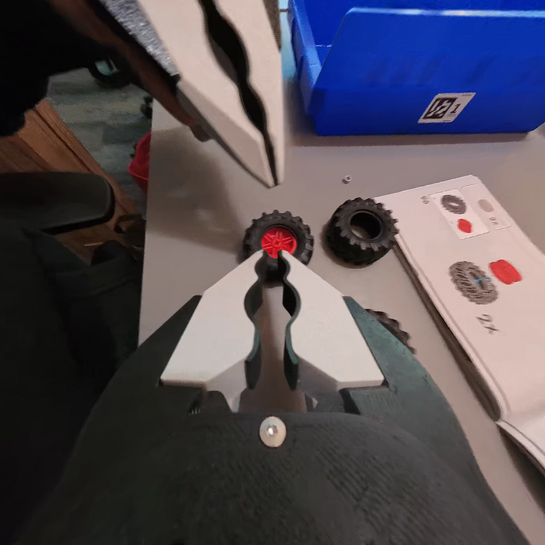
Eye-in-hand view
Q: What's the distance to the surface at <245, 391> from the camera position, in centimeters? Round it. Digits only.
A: 16
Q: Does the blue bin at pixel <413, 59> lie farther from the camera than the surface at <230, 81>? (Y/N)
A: Y
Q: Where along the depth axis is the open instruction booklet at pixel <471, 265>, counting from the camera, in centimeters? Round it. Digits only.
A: 20
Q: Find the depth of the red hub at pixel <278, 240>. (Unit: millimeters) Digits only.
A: 179
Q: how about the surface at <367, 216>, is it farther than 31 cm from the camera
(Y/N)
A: N
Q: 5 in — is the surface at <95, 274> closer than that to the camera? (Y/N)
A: N
